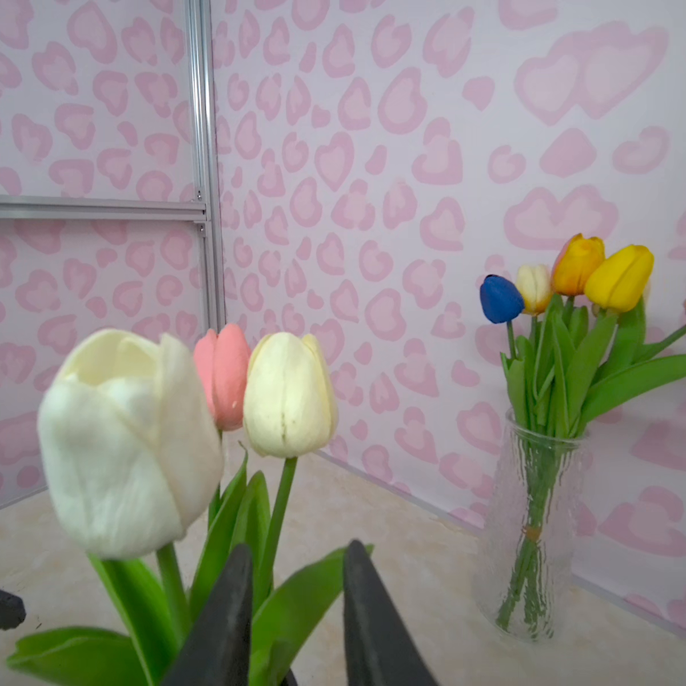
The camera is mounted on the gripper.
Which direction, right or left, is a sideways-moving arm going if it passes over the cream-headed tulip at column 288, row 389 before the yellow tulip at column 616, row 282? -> Right
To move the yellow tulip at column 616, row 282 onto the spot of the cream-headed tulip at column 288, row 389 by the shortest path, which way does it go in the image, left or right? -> Left
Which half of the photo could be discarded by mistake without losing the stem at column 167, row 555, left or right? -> Right
